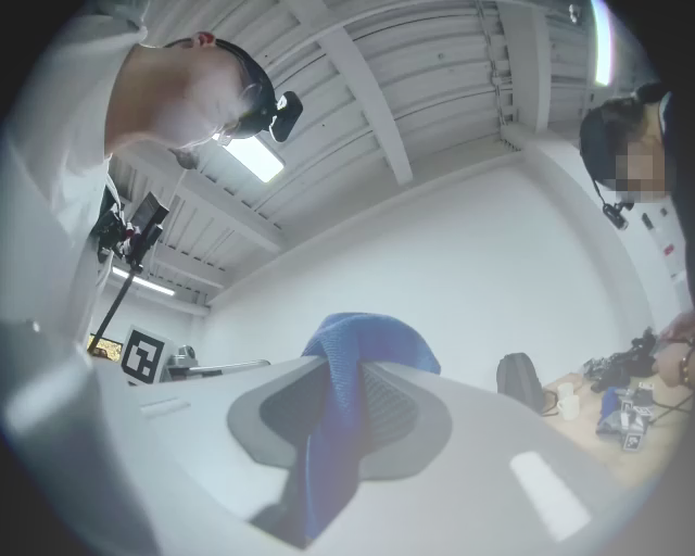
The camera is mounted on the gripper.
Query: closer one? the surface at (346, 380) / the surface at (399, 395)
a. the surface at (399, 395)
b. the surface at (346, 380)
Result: a
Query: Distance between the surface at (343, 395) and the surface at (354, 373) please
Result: 1.6 cm
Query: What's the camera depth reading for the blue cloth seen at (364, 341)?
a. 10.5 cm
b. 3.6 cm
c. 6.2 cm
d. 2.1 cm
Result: a
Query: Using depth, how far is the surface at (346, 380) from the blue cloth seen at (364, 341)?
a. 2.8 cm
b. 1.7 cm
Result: a
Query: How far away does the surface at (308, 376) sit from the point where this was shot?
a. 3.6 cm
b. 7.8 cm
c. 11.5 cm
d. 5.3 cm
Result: b
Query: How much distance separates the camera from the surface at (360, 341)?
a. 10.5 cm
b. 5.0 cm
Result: a
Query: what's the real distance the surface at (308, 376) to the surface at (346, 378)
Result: 2.8 cm
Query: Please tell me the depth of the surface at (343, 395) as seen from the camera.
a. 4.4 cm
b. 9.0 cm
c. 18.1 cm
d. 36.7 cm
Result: b
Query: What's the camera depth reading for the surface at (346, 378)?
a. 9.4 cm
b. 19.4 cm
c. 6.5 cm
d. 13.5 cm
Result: a
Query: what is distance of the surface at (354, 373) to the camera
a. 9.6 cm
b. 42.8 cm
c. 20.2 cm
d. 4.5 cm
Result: a
